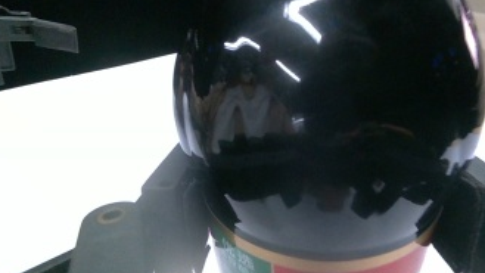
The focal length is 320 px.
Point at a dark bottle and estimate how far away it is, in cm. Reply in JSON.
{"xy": [329, 90], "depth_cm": 4.9}
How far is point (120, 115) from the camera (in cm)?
37.4
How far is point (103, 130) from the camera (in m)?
0.346
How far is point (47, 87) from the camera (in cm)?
44.3
